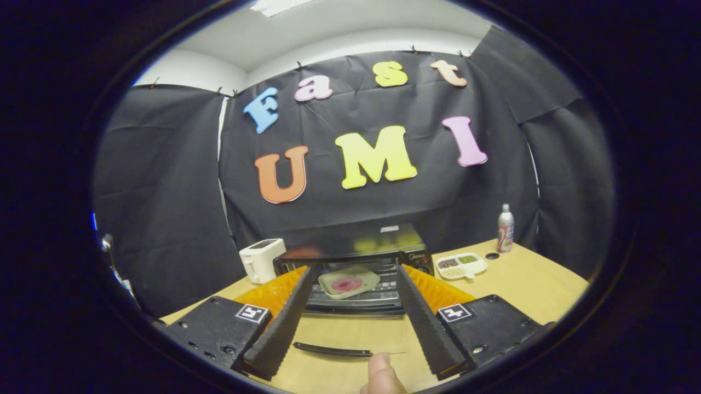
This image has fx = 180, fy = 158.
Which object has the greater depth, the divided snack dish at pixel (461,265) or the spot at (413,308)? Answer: The divided snack dish at pixel (461,265).
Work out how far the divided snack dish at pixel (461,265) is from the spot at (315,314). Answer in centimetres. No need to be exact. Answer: About 47 cm.
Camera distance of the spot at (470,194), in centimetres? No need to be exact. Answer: About 72 cm.
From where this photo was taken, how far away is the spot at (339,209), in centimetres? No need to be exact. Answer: About 83 cm.
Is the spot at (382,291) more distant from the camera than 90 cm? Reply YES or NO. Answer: NO.
